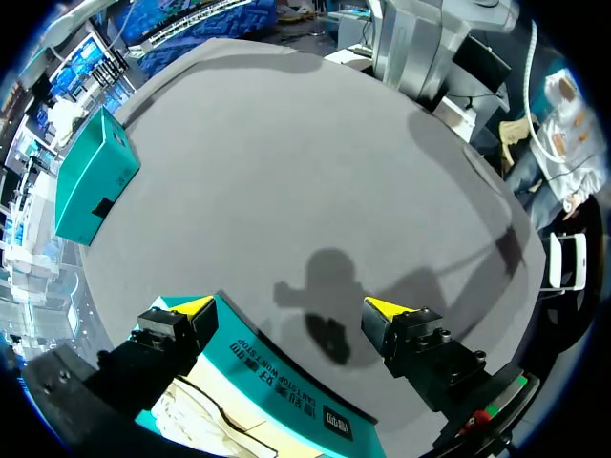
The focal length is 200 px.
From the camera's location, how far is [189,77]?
1.613ft

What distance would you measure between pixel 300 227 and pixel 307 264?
0.059m

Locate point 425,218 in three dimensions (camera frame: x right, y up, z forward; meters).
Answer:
(0.221, 0.018, 0.305)

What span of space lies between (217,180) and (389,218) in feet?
1.033

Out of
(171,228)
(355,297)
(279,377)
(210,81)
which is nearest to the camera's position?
(279,377)

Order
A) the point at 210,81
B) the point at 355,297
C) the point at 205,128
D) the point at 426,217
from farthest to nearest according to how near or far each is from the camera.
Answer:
the point at 210,81
the point at 205,128
the point at 426,217
the point at 355,297

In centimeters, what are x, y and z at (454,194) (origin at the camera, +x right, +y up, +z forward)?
(31.0, 6.9, 31.1)

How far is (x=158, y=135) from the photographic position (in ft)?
1.361

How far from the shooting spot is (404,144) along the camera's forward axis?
0.347 meters

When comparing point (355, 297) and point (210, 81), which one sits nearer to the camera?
point (355, 297)

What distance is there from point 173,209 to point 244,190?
0.158 meters

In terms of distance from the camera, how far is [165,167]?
14.86 inches

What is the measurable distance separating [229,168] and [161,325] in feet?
1.140

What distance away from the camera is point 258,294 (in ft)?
0.964

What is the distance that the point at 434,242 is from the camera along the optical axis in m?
0.292

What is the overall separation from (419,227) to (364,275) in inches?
5.10

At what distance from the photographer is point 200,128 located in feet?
1.310

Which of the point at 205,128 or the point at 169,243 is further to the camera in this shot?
the point at 205,128

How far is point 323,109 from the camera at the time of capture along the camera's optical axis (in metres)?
0.383

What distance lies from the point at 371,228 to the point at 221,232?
24.7 cm

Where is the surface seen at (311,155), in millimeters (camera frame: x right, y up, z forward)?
(22, 134, 352)

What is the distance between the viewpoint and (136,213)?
1.161ft
